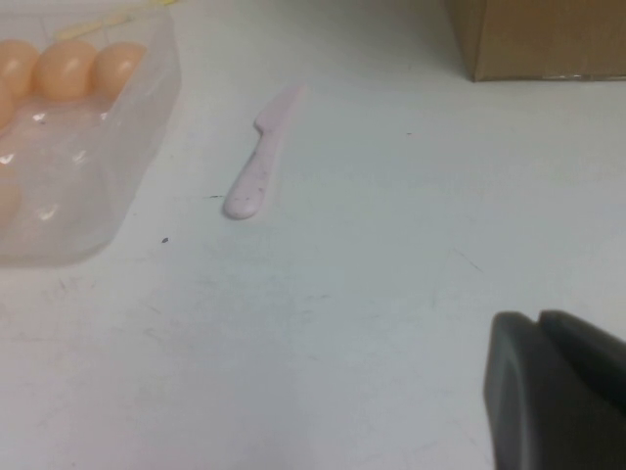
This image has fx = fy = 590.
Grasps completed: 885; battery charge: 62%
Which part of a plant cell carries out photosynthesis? The chloroplast
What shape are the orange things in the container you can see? They are rounded, like eggs.
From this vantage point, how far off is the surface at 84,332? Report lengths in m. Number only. 0.283
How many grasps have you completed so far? 885 grasps
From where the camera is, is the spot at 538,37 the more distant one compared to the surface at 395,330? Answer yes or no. yes
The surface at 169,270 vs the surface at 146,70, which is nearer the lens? surface at 169,270
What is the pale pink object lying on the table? It is a toy-like knife, pale pink all over.
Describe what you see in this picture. A pale pink knife lies on a white tabletop, with a translucent container of orange egg-like objects on the left, part of a brown box at the top right, and a dark gripper at the lower right.
